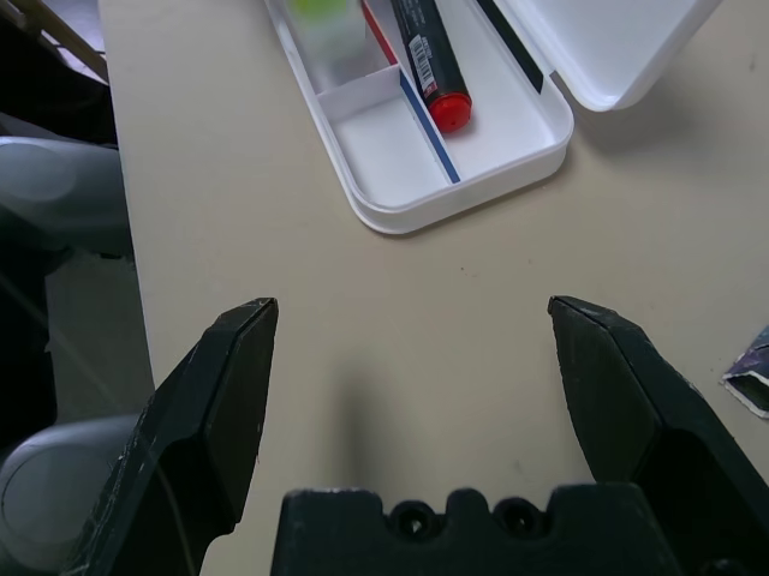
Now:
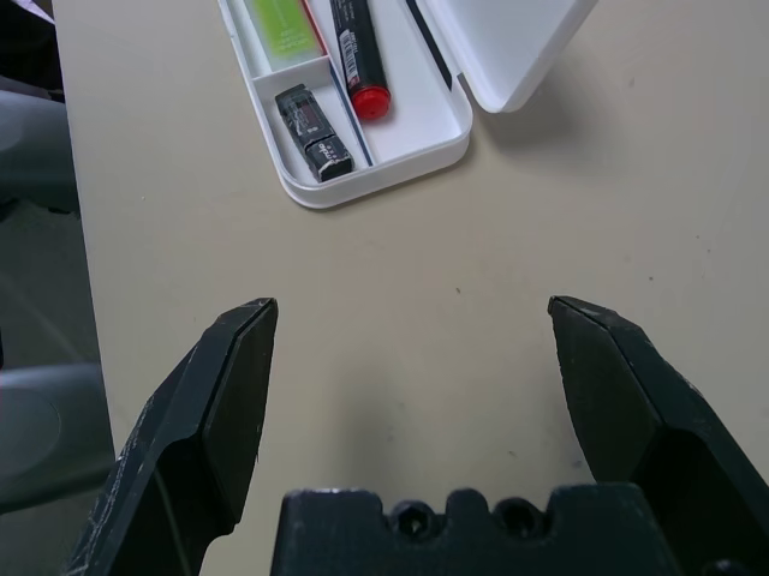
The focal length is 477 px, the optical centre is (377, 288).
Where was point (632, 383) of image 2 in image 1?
on the gripper
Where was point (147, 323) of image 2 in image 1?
hidden
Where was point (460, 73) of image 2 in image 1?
[553, 72]
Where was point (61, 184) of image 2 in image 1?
[114, 227]
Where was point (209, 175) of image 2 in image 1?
[271, 204]
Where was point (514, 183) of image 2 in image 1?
[625, 192]
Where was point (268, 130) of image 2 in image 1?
[337, 149]
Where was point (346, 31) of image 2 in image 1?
[417, 37]
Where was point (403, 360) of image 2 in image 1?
[512, 410]
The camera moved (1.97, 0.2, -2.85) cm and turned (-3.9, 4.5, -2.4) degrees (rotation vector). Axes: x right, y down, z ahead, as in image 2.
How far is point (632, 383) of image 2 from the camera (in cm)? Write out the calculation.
Same point in image 1: it moves with the camera, so can't triangulate
Depth by eye ≈ 8.7 cm
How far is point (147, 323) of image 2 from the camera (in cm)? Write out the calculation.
Same point in image 1: hidden, so can't triangulate
Depth by eye ≈ 19.0 cm
